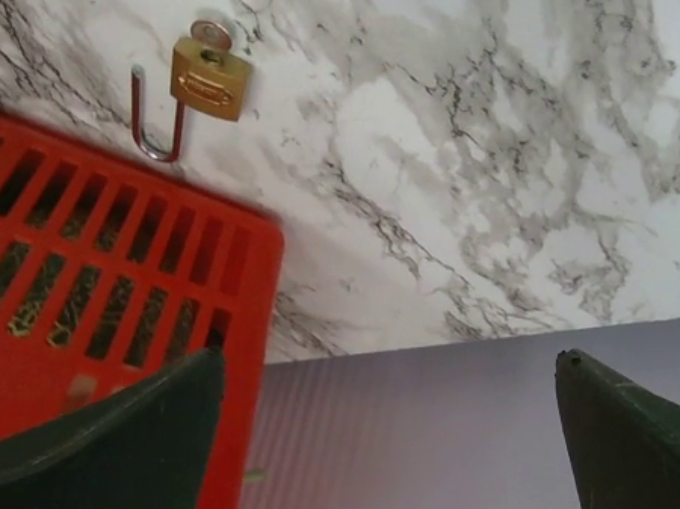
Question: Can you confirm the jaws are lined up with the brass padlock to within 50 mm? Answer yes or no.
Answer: No

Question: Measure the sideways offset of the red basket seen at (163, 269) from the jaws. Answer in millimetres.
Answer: Left: 113 mm

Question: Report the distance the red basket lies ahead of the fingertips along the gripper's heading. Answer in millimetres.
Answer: Approximately 105 mm

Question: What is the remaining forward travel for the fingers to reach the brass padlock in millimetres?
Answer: Approximately 133 mm

